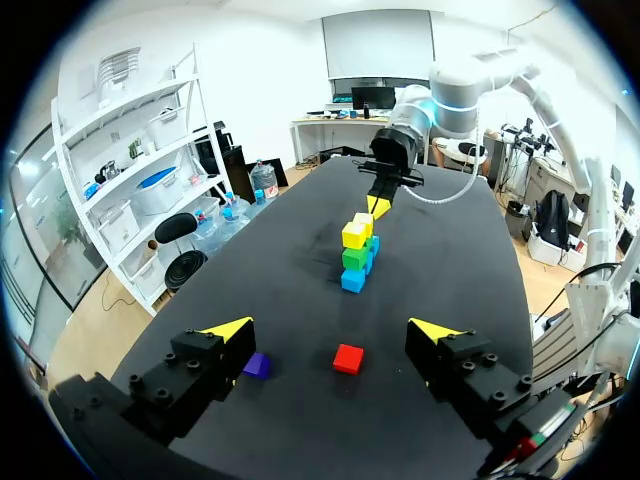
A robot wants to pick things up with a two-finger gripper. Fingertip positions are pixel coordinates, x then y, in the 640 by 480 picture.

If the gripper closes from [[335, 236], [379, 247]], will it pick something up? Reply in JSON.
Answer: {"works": true}

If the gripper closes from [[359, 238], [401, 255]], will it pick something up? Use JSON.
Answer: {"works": false, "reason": "finger_hits_object"}

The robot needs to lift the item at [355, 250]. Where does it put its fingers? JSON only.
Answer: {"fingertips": [[332, 240], [380, 245]]}

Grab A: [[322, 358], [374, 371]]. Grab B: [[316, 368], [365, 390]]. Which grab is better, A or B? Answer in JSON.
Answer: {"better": "A", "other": "slips"}

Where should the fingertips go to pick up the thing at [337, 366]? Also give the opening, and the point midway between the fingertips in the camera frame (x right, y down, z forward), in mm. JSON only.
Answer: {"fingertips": [[330, 357], [368, 367]], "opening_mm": 53, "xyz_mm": [25, 155, 245]}

